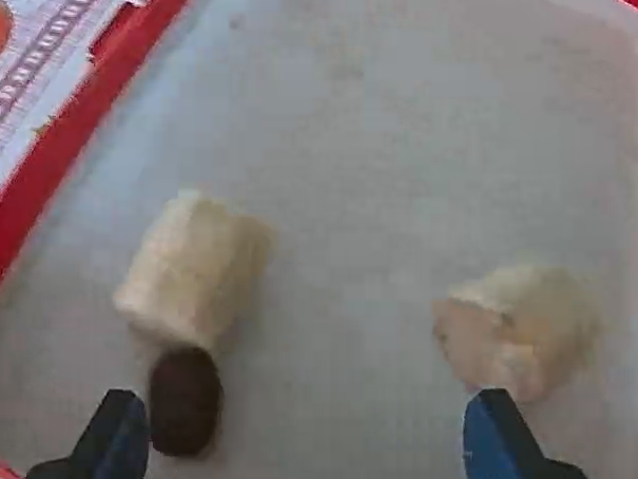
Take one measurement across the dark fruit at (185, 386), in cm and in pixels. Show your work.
Physical span ≈ 2.7 cm
Edges: (185, 347), (185, 456)
Apparent span = 456 - 347 = 109 px
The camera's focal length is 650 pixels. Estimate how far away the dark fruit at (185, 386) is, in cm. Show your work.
Depth = focal length · physical span / apparent span = 650 · 2.7 / 109 = 16.1 cm
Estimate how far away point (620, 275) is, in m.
0.209
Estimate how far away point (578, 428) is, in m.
0.177
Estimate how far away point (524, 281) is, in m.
0.163
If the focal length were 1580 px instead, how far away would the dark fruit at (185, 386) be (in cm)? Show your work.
Depth = focal length · physical span / apparent span = 1580 · 2.7 / 109 = 39.1 cm
